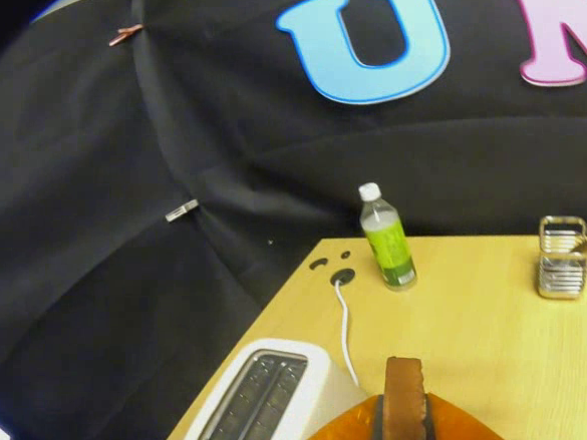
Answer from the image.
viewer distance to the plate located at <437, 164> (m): not in frame
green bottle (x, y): <387, 241>
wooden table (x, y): <519, 356>
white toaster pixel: <258, 411>
